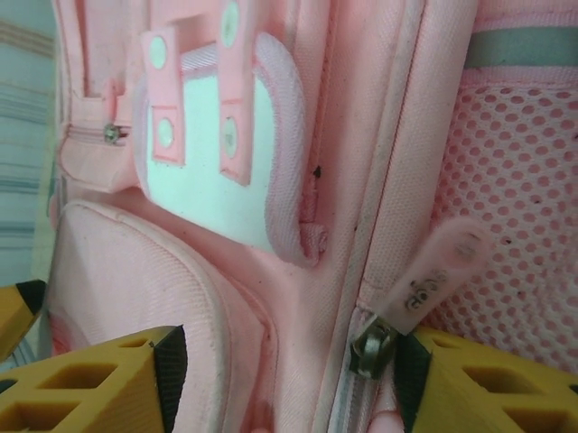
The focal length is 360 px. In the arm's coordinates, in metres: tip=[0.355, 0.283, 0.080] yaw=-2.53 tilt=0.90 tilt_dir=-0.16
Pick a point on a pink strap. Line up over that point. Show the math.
Pink strap: at (159, 42)
Spot straight below the gripper: (314, 335)
Gap right in the picture ≈ -0.071 m
Gap up in the picture ≈ 0.112 m
Picture right, in the arm's axes = (cos(yaw), sin(yaw)) = (cos(-2.53), sin(-2.53)) = (-0.819, -0.574)
Picture up, in the arm's axes = (-sin(yaw), cos(yaw)) = (0.574, -0.819)
Move = gap right × picture right + gap up × picture up = -0.071 × (-0.819, -0.574) + 0.112 × (0.574, -0.819) = (0.122, -0.051) m
New position = tip + move = (0.355, 0.283) + (0.122, -0.051) = (0.477, 0.232) m
Length of the move = √(0.122² + (-0.051)²) = 0.132 m
Already lined up (within 0.02 m)? 0.132 ≥ 0.02, so no
